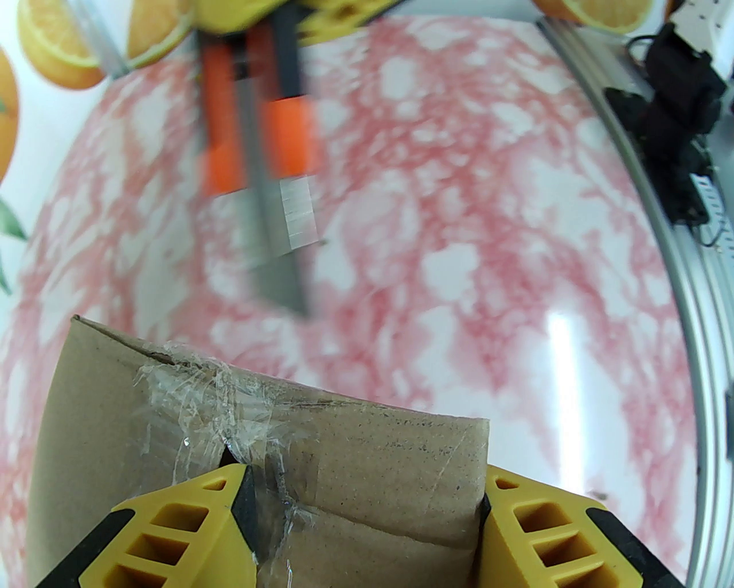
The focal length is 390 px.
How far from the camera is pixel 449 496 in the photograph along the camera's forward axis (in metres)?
0.070

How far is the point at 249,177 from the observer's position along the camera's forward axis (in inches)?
3.62

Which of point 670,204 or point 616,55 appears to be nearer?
point 670,204

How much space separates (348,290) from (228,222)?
4.84 inches

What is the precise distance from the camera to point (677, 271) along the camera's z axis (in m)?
0.249

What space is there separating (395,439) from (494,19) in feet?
1.933

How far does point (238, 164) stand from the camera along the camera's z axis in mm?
91

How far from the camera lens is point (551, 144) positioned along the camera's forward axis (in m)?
0.311

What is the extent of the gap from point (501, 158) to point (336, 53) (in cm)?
24.9

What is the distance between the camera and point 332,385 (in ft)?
0.811

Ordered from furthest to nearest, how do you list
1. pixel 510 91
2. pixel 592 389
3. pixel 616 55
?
pixel 616 55, pixel 510 91, pixel 592 389

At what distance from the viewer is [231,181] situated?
0.091 m

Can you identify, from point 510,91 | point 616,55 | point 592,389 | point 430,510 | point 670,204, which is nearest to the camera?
point 430,510

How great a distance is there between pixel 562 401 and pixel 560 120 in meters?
0.280

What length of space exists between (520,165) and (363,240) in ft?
0.516

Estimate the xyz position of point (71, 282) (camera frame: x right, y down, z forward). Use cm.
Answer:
(-29.3, -1.4, 31.1)

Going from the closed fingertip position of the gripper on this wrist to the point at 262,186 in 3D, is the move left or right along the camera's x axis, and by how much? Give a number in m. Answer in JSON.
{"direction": "left", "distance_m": 0.019}

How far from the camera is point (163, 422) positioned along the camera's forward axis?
0.092 meters

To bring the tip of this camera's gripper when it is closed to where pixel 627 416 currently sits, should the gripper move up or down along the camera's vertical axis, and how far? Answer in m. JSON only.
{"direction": "down", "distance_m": 0.039}

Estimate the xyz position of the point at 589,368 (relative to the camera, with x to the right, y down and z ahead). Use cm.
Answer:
(16.1, 5.0, 22.9)

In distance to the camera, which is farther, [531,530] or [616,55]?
[616,55]

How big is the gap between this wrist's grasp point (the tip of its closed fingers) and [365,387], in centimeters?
15.4

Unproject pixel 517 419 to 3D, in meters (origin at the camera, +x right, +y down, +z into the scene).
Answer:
(0.102, 0.079, 0.224)

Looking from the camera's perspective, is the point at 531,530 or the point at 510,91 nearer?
the point at 531,530

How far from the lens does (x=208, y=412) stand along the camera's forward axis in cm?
9.2

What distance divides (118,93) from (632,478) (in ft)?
2.548

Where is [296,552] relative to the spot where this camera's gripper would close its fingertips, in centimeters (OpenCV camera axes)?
(-0.9, 1.3, -1.9)
